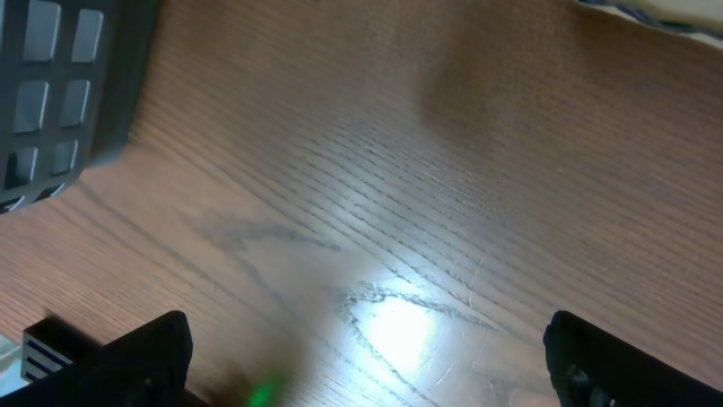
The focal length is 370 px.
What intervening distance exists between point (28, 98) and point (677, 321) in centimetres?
33.7

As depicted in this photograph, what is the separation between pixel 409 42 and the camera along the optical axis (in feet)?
0.61

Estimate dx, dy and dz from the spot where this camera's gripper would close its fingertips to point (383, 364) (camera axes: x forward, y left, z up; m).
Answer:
(0.151, -0.014, -0.074)

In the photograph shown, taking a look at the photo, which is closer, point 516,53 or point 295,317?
point 516,53

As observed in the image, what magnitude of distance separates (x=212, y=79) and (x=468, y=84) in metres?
0.15

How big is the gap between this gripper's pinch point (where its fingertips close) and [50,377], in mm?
63

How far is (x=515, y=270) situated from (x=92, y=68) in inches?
9.90

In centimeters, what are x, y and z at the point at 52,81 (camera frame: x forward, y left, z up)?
(17.2, 14.7, 5.8)

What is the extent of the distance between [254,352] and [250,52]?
0.682ft

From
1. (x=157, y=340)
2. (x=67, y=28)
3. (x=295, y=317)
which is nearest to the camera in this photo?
(x=157, y=340)

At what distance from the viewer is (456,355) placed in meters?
0.23

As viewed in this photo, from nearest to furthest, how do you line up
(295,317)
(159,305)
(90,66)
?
(90,66)
(295,317)
(159,305)

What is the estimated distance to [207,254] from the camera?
258 mm

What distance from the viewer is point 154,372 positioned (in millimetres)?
83

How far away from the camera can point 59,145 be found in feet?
0.64

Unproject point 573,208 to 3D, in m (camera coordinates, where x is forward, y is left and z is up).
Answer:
(0.189, -0.109, -0.002)

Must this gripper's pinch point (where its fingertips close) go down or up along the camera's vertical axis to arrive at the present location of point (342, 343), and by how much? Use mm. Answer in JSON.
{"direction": "down", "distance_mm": 61}

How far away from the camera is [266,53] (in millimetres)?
208

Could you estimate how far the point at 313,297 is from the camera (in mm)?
246

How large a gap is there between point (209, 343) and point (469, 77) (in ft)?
0.86

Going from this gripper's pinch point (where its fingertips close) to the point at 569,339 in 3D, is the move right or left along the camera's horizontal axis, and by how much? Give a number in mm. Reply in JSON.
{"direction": "right", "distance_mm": 47}

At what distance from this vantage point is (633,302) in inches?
7.65

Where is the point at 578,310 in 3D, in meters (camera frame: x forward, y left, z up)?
(0.203, -0.120, -0.059)

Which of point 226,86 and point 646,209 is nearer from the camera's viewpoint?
point 646,209

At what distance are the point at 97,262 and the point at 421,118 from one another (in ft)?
0.91

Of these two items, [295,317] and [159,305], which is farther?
[159,305]

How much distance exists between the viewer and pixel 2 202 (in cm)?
18.3
